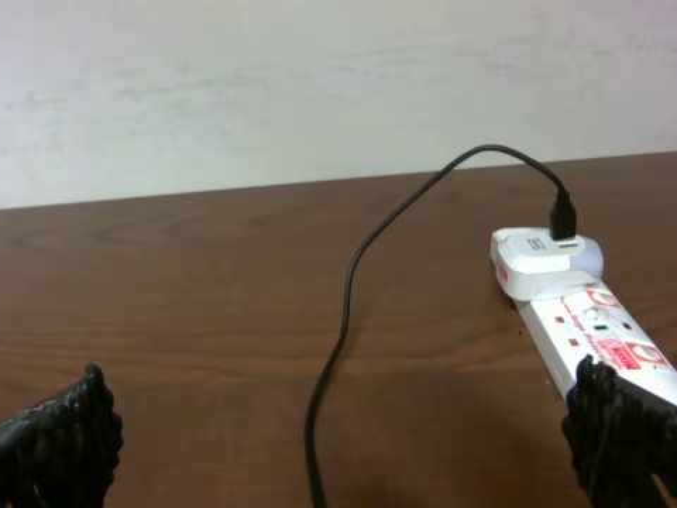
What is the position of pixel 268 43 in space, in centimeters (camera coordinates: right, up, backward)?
(-8.1, 24.3, -52.5)

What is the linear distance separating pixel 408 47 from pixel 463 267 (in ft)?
0.911

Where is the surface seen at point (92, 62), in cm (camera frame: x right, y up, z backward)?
(-29.2, 22.7, -53.5)

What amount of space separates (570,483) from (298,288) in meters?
0.252

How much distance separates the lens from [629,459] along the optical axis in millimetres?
75

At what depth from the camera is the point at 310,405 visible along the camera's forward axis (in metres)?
0.302

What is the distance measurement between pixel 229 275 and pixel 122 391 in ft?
0.483

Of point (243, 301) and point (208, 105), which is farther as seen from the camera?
point (208, 105)

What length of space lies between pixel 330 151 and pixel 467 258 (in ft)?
0.829

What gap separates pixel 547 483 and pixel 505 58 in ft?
1.518

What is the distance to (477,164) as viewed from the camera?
1.971ft

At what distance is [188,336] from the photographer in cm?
37.6

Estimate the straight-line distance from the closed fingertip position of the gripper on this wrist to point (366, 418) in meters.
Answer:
0.210

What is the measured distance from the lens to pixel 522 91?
21.75 inches

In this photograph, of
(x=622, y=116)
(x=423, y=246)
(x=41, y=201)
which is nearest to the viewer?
(x=423, y=246)

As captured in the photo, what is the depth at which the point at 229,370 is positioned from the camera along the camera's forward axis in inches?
13.34

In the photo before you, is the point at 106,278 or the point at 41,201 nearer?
the point at 106,278

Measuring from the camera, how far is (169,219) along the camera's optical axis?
560 millimetres

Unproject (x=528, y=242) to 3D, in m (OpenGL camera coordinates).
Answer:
(0.138, 0.009, -0.333)

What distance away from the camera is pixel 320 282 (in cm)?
42.0

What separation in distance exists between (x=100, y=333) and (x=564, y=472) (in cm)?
36.0

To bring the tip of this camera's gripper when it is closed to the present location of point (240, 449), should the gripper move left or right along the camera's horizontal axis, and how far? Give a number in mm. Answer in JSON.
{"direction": "left", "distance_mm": 59}

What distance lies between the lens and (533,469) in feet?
0.825

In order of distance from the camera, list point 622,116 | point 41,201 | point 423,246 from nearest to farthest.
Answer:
point 423,246 < point 622,116 < point 41,201

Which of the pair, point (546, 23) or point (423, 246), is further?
point (546, 23)

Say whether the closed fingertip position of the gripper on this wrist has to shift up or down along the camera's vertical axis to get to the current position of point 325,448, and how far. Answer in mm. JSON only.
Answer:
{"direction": "down", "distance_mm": 83}

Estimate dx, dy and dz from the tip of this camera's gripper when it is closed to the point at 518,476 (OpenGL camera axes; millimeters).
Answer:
(99, -87, -154)
